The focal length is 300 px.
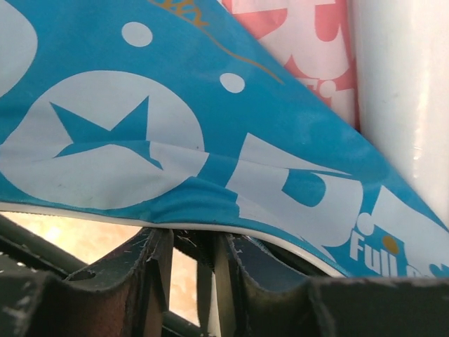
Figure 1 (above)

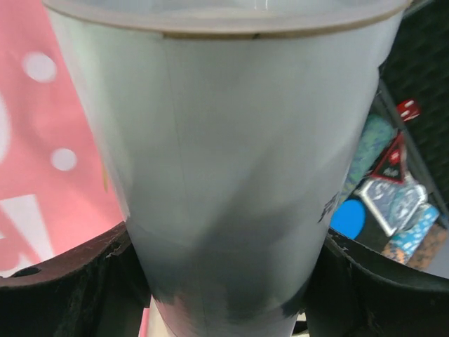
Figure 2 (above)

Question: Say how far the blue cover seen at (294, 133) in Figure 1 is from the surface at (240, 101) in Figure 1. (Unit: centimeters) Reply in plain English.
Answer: Best guess: 4.0 centimetres.

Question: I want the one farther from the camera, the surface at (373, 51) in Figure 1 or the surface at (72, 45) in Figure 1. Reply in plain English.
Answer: Probably the surface at (373, 51) in Figure 1.

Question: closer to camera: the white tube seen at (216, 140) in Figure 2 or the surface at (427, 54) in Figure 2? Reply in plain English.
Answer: The white tube seen at (216, 140) in Figure 2 is closer to the camera.

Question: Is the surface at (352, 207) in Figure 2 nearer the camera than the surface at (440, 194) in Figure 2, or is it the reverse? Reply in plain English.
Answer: The surface at (352, 207) in Figure 2 is the nearer one.

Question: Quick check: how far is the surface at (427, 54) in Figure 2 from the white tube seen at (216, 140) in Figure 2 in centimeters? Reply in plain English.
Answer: Around 31.5 centimetres, point to point.

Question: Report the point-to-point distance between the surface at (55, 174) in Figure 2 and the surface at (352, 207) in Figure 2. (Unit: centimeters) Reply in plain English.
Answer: My estimate is 27.4 centimetres.

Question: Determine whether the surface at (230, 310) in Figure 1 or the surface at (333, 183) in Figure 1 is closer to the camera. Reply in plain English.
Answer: The surface at (230, 310) in Figure 1, by the look of it.

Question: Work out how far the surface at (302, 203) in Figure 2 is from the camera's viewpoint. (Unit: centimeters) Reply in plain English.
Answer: Its depth is about 6.8 centimetres.

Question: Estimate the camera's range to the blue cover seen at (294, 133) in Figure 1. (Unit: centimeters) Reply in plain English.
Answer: Roughly 19.4 centimetres from the viewpoint.

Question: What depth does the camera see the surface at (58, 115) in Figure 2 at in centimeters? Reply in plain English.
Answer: Maybe 21.2 centimetres.

